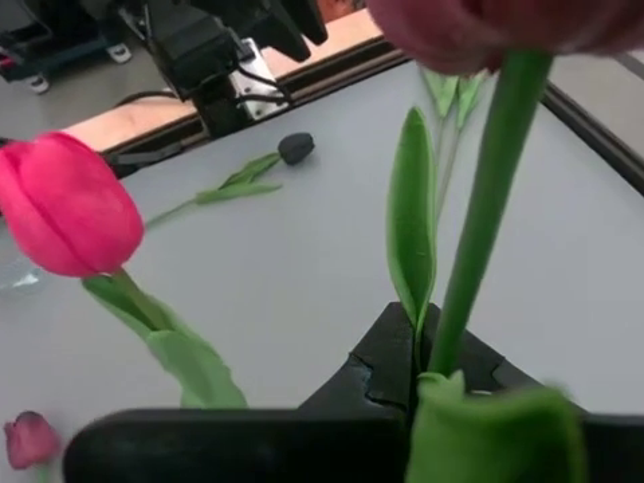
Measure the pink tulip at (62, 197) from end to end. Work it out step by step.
Physical size ≈ 4.4 cm
Endpoints: (35, 140), (99, 273)
Size in the image = sqrt((99 - 35)^2 + (273 - 140)^2) = 148 px
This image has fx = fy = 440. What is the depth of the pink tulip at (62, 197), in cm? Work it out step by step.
Depth = focal length * physical size / size in the image = 440 * 4.4 / 148 = 13.1 cm
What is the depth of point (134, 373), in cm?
41.9
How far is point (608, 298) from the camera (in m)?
0.397
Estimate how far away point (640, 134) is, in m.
1.574
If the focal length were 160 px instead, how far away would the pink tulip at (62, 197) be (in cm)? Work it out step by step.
Depth = focal length * physical size / size in the image = 160 * 4.4 / 148 = 4.8 cm
